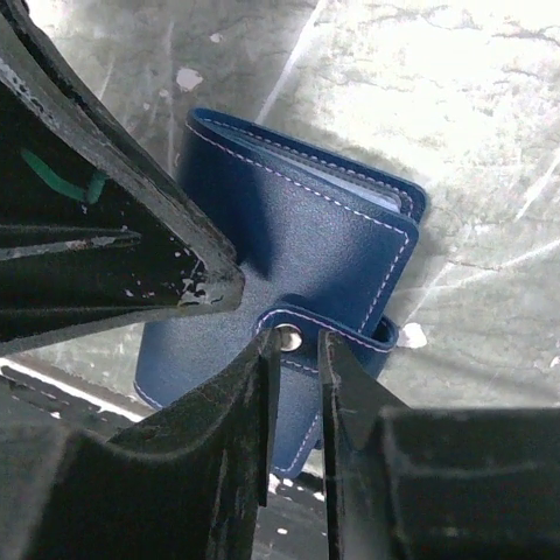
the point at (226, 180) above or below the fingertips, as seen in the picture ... above
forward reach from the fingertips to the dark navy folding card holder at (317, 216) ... 0.020 m
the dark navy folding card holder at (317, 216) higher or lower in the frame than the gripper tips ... higher
